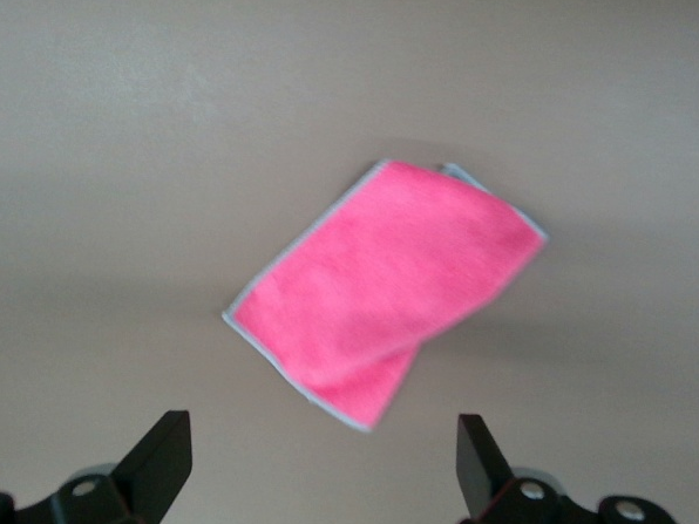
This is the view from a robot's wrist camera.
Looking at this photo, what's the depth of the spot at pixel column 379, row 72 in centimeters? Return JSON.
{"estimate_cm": 33.5}
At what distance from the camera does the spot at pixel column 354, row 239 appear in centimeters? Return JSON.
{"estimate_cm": 36.4}
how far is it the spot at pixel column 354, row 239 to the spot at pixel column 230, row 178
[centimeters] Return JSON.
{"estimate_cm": 11.0}
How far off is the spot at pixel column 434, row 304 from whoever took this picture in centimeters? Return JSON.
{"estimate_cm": 36.6}
